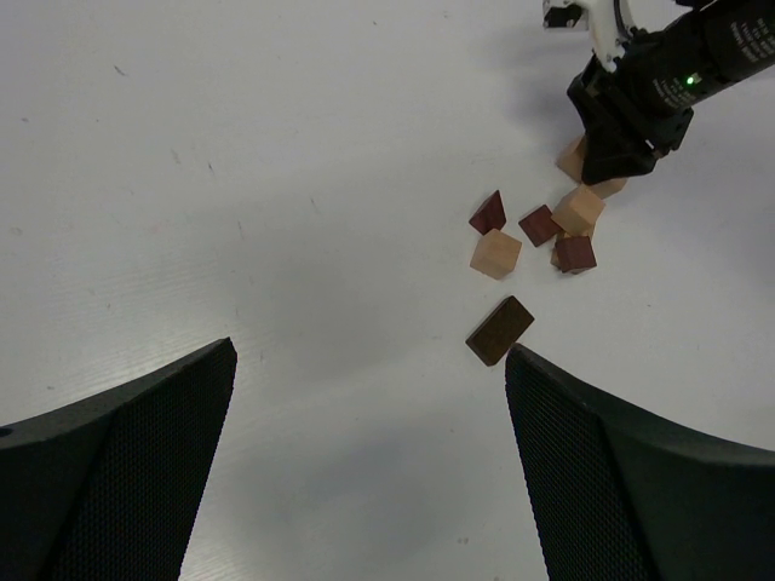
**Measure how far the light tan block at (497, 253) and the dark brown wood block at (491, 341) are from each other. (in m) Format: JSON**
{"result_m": 0.075}

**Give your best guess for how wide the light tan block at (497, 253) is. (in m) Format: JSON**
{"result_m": 0.037}

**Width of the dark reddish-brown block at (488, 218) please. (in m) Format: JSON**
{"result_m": 0.031}

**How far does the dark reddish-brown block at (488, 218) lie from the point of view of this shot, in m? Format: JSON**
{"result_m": 0.426}

